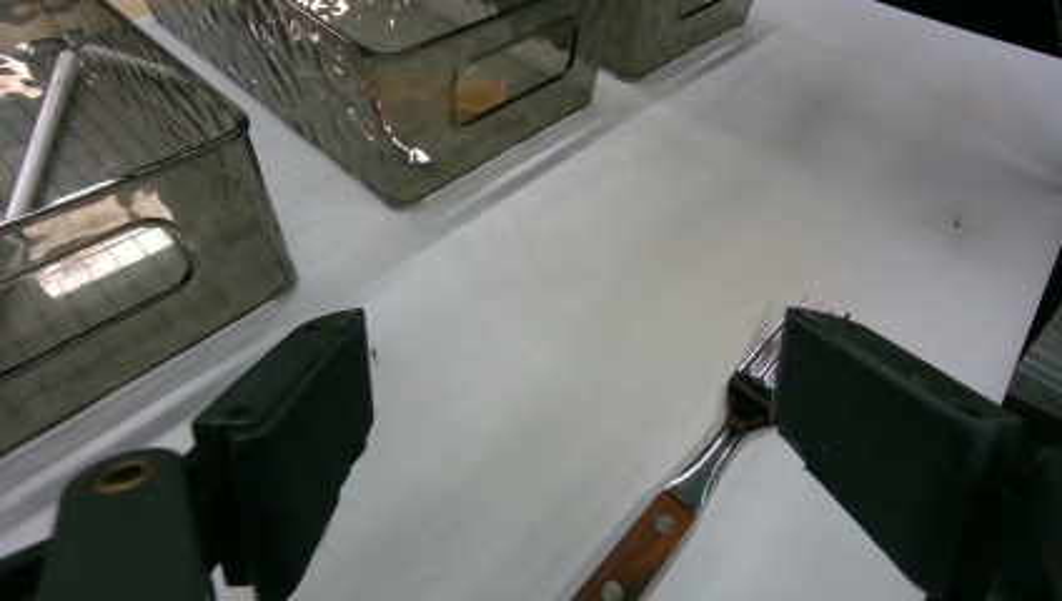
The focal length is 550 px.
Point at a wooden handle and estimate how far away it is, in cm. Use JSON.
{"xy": [634, 559], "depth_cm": 16.4}
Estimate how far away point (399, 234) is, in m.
0.25
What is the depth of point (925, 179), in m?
0.31
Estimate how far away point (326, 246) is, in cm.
24.0
